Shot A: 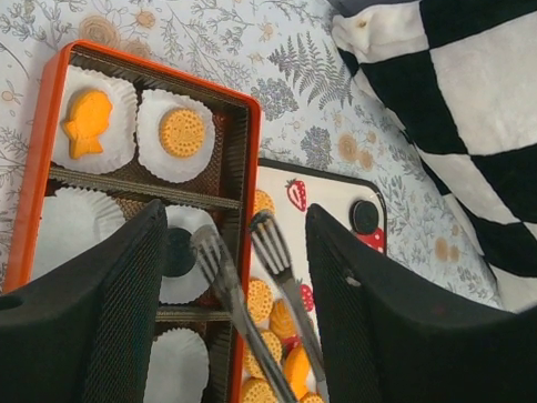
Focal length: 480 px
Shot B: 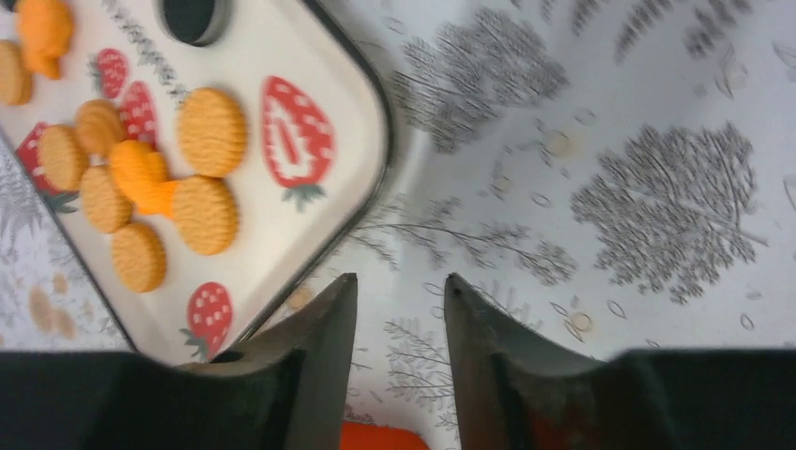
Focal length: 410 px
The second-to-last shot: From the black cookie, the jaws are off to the right as seen in the photo.
